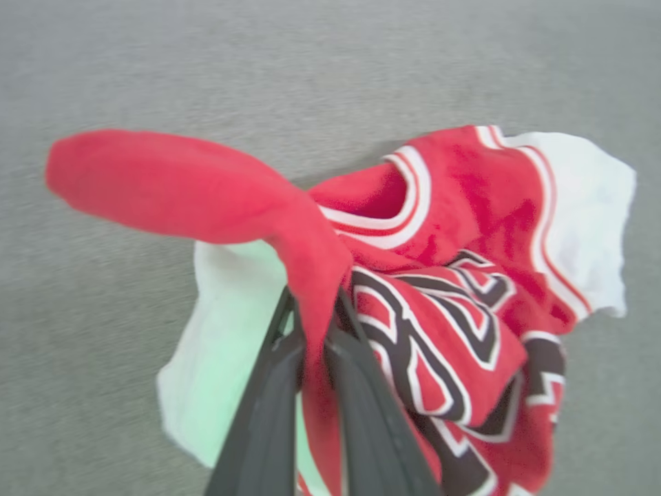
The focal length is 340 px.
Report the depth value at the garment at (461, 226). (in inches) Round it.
8
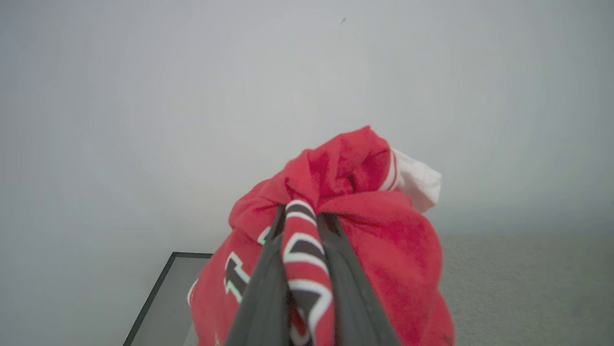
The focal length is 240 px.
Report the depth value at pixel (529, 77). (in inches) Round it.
14
